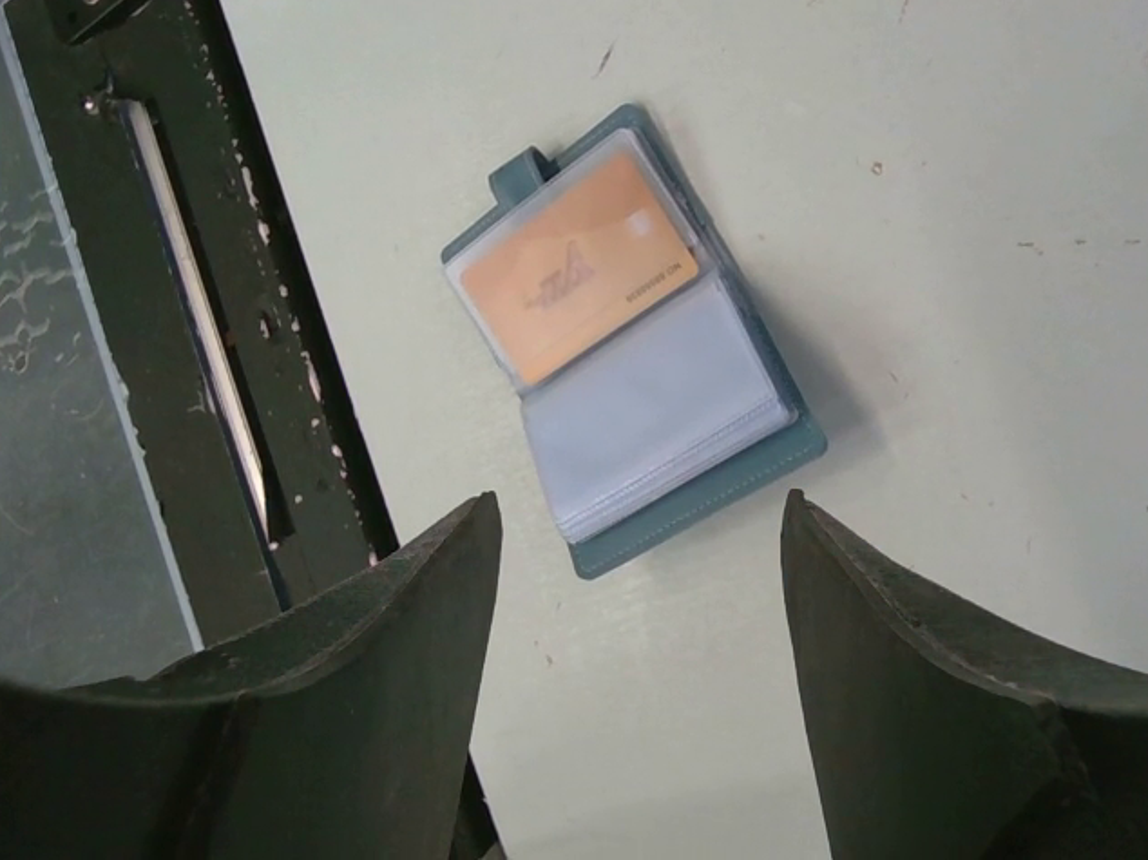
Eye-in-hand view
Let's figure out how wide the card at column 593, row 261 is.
5.5 cm
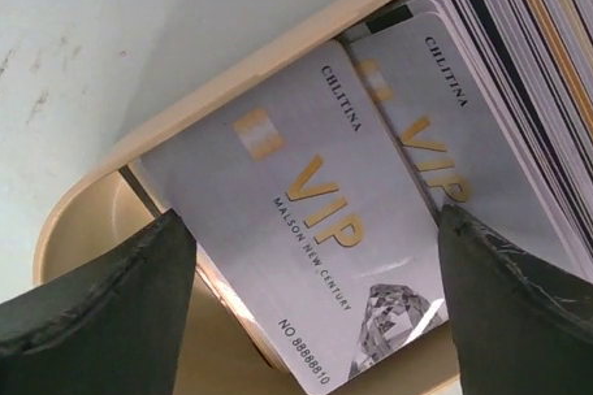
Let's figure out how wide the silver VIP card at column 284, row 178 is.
5.6 cm
